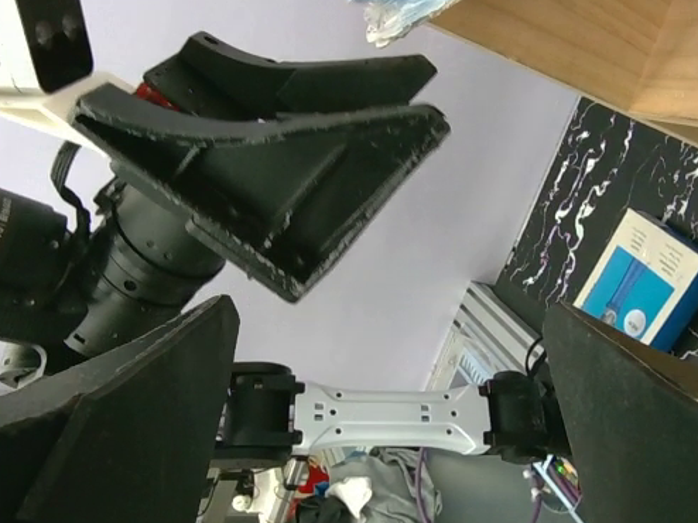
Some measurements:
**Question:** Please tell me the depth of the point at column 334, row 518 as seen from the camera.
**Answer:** ~84.6 cm

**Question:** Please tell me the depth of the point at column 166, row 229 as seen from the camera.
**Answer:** ~24.5 cm

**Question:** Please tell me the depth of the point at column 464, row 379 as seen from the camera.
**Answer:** ~86.0 cm

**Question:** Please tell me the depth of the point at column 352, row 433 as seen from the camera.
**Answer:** ~53.5 cm

